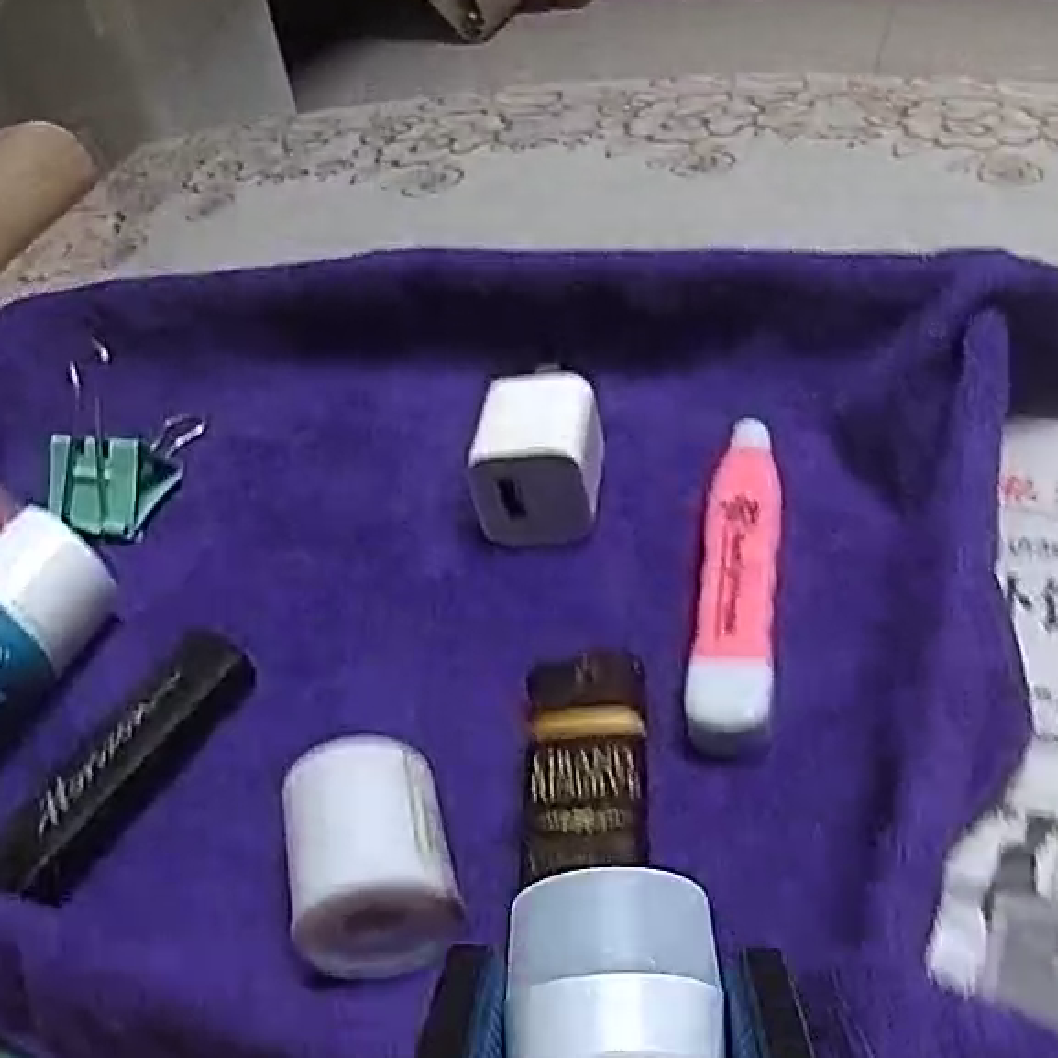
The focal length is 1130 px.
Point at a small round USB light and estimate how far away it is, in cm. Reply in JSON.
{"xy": [606, 987], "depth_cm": 10.8}
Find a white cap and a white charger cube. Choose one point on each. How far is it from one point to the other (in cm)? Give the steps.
White cap: at (728, 705), depth ≈ 20.4 cm
White charger cube: at (534, 462), depth ≈ 23.8 cm
Difference across the image ≈ 6.4 cm
Depth difference = 23.8 − 20.4 = 3.4 cm
Total distance = √(difference across the image² + depth difference²) = √(6.4² + 3.4²) = 7.2 cm
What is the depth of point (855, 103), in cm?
40.0
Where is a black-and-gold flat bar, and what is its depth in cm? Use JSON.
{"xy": [585, 767], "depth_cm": 20.2}
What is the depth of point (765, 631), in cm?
21.3
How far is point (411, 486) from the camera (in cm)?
27.8
